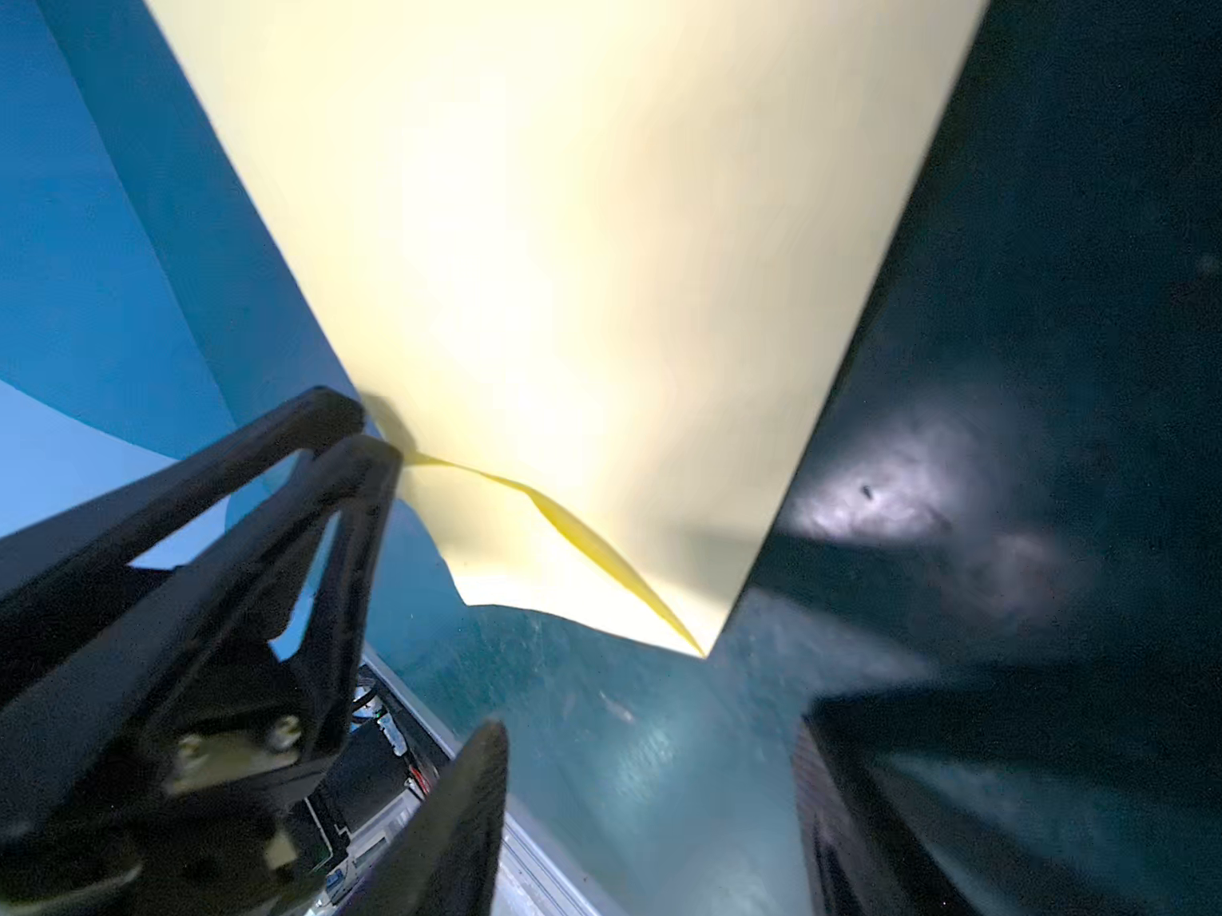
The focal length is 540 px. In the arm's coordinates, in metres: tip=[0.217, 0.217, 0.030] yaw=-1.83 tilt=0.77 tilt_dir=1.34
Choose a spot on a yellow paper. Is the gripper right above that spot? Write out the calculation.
Yellow paper: pixel (577, 201)
Going straight down, the gripper lands at: (708, 669)
Error right in the image ≈ -0.017 m
Error up in the image ≈ 0.081 m
Image right, in the arm's axes = (cos(yaw), sin(yaw)) = (cos(-1.83), sin(-1.83)) = (-0.256, -0.967)
Image up, in the arm's axes = (-sin(yaw), cos(yaw)) = (0.967, -0.256)
Move = error right × image right + error up × image up = -0.017 × (-0.256, -0.967) + 0.081 × (0.967, -0.256) = (0.083, -0.004) m
Goal = tip + move = (0.217, 0.217) + (0.083, -0.004) = (0.300, 0.213) m
Distance to move = √(0.083² + (-0.004)²) = 0.083 m
Lined up (within 0.02 m)? 0.083 ≥ 0.02, so no
